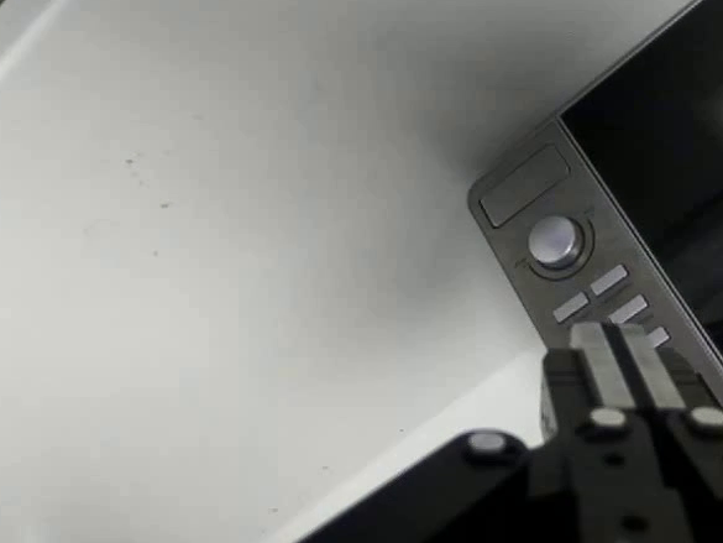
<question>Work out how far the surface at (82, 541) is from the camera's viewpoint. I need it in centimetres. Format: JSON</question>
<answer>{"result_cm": 78.6}</answer>
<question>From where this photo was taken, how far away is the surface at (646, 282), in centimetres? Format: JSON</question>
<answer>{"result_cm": 45.2}</answer>
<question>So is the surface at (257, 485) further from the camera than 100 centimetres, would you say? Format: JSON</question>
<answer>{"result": false}</answer>
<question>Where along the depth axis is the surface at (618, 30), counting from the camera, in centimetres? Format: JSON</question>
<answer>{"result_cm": 48.5}</answer>
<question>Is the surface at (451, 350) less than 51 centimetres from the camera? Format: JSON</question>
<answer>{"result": false}</answer>
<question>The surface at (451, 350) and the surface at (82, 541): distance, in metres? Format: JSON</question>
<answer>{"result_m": 0.374}</answer>
